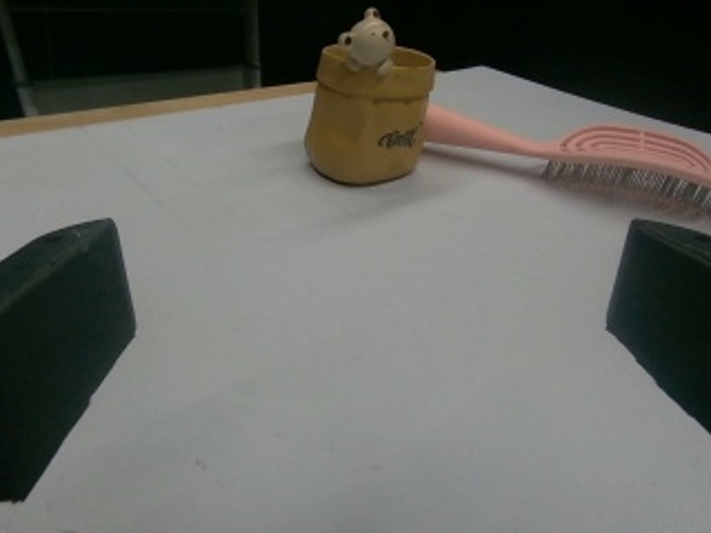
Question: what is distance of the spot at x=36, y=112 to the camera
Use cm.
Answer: 143.1 cm.

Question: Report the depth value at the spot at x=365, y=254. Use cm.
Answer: 26.1 cm.

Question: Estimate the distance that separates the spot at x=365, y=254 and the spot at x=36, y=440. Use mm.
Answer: 206 mm.

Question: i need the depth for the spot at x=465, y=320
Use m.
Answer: 0.224 m.

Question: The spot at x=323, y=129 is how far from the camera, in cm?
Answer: 32.0 cm.

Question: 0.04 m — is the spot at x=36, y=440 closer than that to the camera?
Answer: Nope.

